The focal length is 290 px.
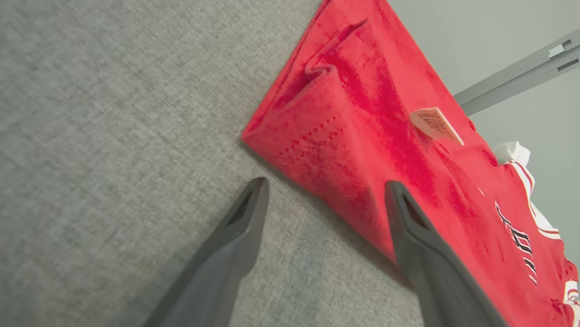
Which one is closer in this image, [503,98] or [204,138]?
[204,138]

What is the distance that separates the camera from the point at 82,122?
0.080 meters

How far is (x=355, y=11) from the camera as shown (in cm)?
17.8

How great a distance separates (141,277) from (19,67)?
0.060 meters

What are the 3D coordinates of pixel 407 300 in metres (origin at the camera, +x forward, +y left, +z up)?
(0.127, -0.054, -0.063)

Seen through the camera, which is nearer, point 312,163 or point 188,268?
point 188,268

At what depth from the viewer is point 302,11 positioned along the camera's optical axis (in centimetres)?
15.9

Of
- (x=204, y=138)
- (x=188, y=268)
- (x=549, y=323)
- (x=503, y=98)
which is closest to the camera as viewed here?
(x=188, y=268)

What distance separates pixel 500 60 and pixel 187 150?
0.626 meters

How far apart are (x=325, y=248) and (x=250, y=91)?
0.222ft

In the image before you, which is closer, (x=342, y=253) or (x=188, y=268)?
(x=188, y=268)

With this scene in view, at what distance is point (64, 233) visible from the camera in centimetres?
7.0

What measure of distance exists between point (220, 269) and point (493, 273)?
0.562ft

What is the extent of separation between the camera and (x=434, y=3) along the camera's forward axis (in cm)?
49.7

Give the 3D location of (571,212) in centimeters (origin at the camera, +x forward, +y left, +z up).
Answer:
(66.1, -71.5, -12.4)

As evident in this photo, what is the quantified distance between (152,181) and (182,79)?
37mm

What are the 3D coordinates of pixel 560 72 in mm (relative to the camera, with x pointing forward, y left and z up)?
(486, -496, 169)

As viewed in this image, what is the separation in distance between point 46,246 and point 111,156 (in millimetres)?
25

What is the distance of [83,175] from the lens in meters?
0.076

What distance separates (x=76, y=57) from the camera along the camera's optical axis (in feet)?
0.278

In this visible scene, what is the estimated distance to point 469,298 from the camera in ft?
0.190

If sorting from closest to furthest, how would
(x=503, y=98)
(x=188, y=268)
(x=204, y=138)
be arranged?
(x=188, y=268) → (x=204, y=138) → (x=503, y=98)

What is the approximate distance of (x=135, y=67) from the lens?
0.093m
